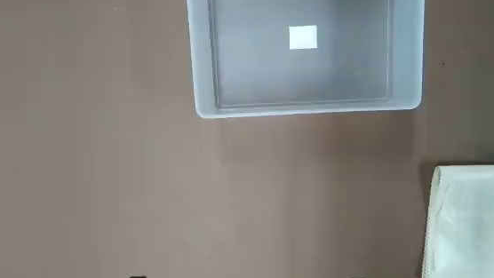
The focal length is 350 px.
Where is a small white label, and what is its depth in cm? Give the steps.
Location: (302, 35)
Opposite edges: (290, 37), (316, 37)
Apparent size = 316 − 290 = 26 px
True size ≈ 4.4 cm
Depth = focal length × true size ÷ apparent size = 350 × 4.4 ÷ 26 = 59.2 cm
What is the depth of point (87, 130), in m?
0.60
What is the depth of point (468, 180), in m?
0.59
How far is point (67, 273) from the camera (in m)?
0.65
